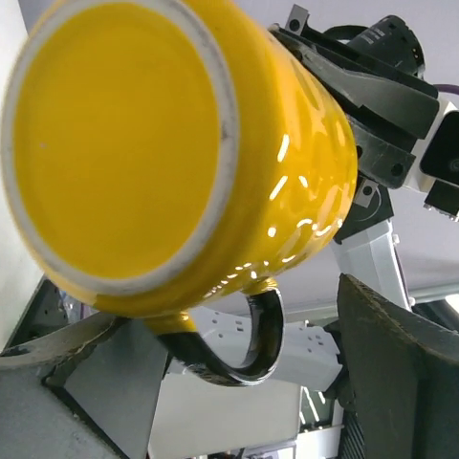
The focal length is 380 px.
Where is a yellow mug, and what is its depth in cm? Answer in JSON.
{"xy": [179, 163], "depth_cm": 7.6}
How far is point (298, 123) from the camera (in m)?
0.080
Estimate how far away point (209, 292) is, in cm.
8.3
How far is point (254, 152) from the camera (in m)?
0.072
